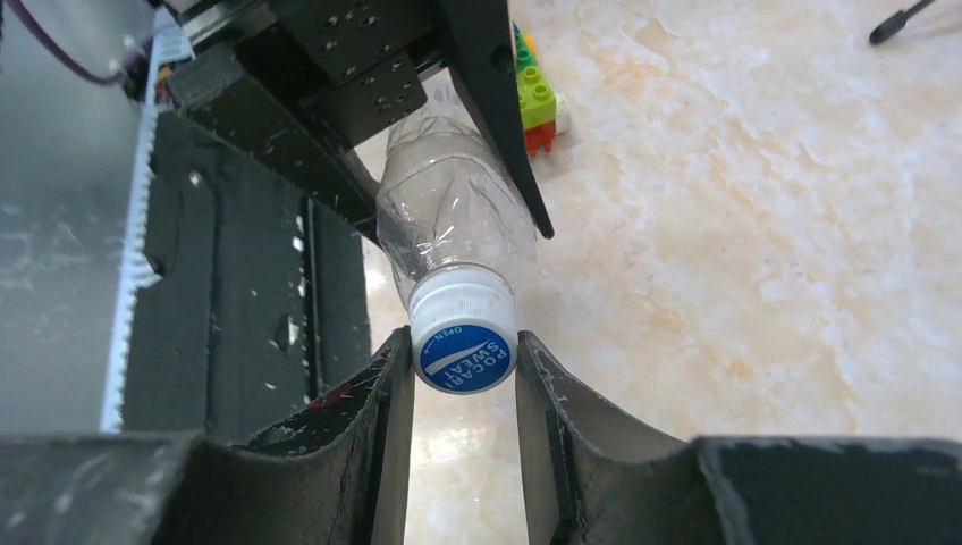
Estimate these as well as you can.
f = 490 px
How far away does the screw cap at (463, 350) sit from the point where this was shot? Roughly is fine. 0.13 meters from the camera.
